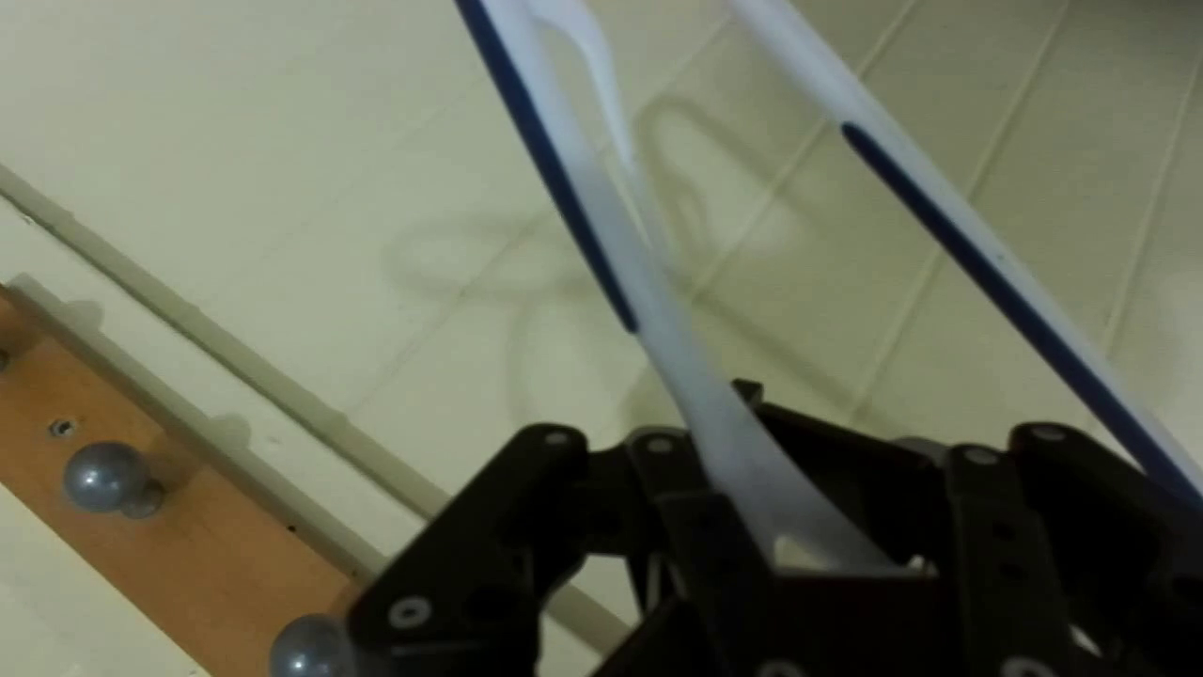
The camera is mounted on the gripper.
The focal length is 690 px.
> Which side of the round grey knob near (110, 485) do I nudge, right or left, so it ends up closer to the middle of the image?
left
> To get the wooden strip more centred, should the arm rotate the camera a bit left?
yes
